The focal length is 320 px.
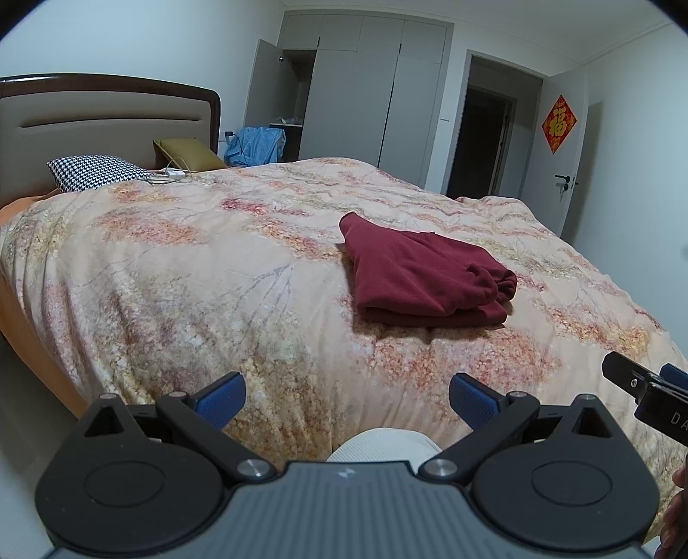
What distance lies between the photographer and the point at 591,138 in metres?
1.977

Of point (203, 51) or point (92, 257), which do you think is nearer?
point (92, 257)

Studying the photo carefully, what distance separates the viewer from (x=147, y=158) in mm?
1408

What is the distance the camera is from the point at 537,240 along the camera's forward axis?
91.6 cm

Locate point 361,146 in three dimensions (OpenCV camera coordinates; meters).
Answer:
(0.135, -1.497, 2.884)

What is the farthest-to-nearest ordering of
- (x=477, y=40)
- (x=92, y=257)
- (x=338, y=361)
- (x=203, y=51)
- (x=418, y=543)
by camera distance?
(x=477, y=40), (x=203, y=51), (x=92, y=257), (x=338, y=361), (x=418, y=543)

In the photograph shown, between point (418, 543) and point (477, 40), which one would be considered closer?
point (418, 543)

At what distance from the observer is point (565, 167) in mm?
1964

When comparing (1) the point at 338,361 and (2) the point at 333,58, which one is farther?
(2) the point at 333,58

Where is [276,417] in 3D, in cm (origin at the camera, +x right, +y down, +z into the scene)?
(-6.8, 11.3, 28.3)

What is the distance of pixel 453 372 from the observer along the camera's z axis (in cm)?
32.4

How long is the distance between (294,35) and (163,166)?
2.303 metres

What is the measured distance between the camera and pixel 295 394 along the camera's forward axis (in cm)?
29.3

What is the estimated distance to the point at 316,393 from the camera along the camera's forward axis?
294 mm

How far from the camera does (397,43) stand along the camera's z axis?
7.761 feet

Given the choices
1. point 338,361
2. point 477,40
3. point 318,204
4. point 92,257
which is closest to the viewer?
point 338,361

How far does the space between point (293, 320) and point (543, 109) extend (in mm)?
3289

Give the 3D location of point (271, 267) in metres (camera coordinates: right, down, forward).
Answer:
(-0.103, -0.042, 0.418)

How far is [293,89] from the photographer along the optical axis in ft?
10.590

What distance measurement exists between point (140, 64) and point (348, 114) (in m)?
2.035

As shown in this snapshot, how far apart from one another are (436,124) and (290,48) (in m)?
1.765

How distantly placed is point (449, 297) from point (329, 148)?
3.013 metres

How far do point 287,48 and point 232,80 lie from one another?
0.898 metres
